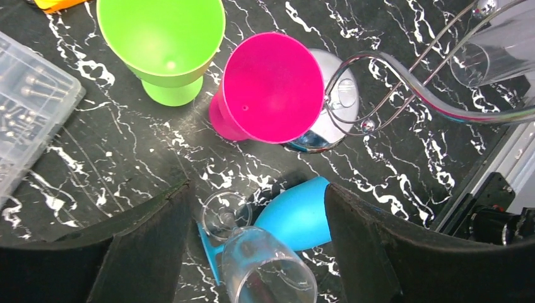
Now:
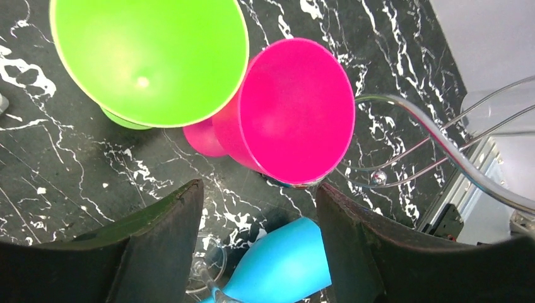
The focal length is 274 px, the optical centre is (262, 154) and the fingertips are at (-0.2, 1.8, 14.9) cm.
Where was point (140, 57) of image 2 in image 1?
[166, 47]
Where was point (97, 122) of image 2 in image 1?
[143, 102]
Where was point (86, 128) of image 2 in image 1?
[136, 107]
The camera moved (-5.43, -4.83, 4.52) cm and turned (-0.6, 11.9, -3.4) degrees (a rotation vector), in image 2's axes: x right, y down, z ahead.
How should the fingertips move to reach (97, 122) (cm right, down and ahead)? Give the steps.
In image 1: (143, 102)
Lens distortion: small
Corrected for the turn = (143, 102) rotated by (0.6, -11.9, 3.4) degrees = (71, 83)
Parallax in y = 83 − 122 = -39 px
Pixels from centre = 83 − 154 = -71 px
Depth = (focal length × move down − pixels from centre × move ahead) ÷ parallax = (274 × (-4.83) − (-71) × 4.52) ÷ (-39) = (-1323.42 − (-320.92)) ÷ (-39) = -1002.5 ÷ (-39) = 25.7 cm
Right of the camera ≈ -15.7 cm
Down from the camera ≈ -3.0 cm
Offset = (right, down, depth) − fingertips = (-15.7, -3.0, 25.7) − (-0.2, 1.8, 14.9) = (-15.5, -4.8, 10.8) cm
Between the fingers? no
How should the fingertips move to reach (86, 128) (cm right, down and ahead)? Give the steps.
In image 1: (136, 107)
Lens distortion: small
Corrected for the turn = (136, 107) rotated by (0.6, -11.9, 3.4) degrees = (62, 87)
Parallax in y = 87 − 128 = -41 px
Pixels from centre = 87 − 154 = -67 px
Depth = (focal length × move down − pixels from centre × move ahead) ÷ parallax = (274 × (-4.83) − (-67) × 4.52) ÷ (-41) = (-1323.42 − (-302.84)) ÷ (-41) = -1020.58 ÷ (-41) = 24.9 cm
Right of the camera ≈ -16.2 cm
Down from the camera ≈ -2.4 cm
Offset = (right, down, depth) − fingertips = (-16.2, -2.4, 24.9) − (-0.2, 1.8, 14.9) = (-16.0, -4.2, 10.0) cm
Between the fingers? no
